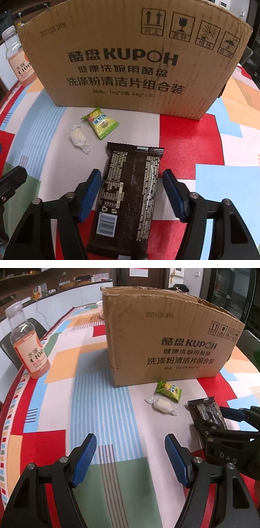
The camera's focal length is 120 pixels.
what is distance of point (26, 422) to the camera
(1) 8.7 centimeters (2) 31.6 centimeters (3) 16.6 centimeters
3
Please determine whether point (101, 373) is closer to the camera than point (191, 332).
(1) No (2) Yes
1
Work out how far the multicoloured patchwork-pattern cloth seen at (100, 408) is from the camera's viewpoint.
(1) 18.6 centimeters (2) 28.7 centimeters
1
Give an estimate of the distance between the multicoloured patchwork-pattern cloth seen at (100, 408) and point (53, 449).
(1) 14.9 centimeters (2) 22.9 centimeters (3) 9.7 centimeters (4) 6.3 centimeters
3
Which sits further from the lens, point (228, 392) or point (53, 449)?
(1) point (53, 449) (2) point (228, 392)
2
